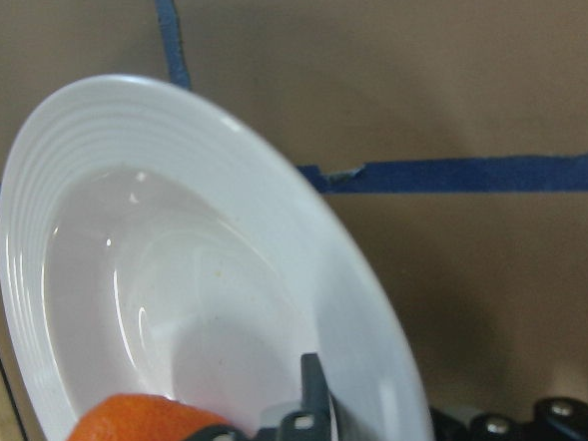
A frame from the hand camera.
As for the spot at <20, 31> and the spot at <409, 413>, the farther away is the spot at <20, 31>.
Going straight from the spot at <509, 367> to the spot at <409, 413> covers 4.7 centimeters.
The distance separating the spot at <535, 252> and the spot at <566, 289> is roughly 1.2 centimeters.
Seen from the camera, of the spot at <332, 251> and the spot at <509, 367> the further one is the spot at <509, 367>.
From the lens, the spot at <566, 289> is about 12.2 centimeters away.
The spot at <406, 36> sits 12.5 centimeters from the camera.
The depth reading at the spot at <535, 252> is 12.4 centimeters.
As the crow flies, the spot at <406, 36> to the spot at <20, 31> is 18.8 centimeters.
